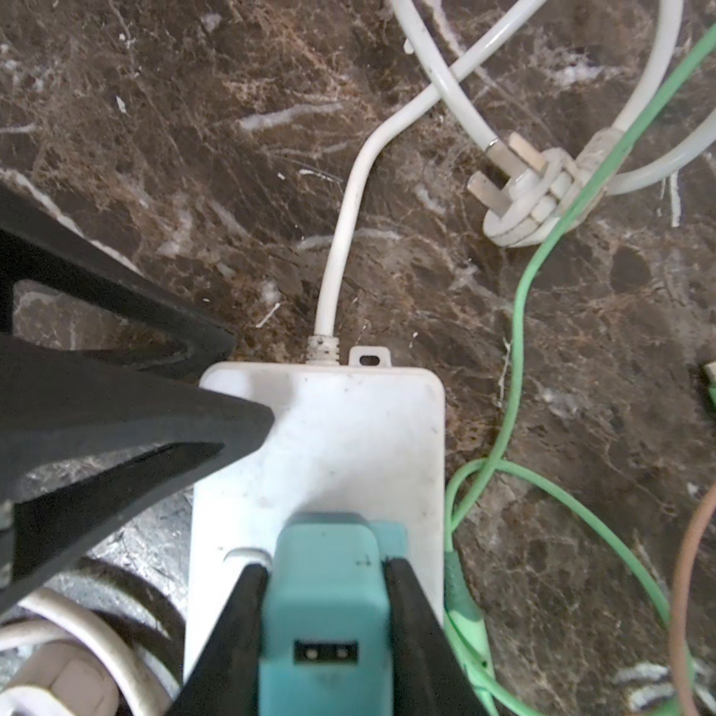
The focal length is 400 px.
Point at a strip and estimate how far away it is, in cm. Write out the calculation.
Location: (349, 434)
Endpoints: (192, 508), (442, 510)
Size in the image = √((442 - 192)² + (510 - 508)²) = 250 px
True size ≈ 7.6 cm
Distance = focal length · true size / size in the image = 400 · 7.6 / 250 = 12.2 cm
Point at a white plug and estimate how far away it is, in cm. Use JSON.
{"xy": [522, 198], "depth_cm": 13.8}
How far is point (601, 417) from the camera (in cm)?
15.1
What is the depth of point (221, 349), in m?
0.136
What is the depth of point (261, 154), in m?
0.162
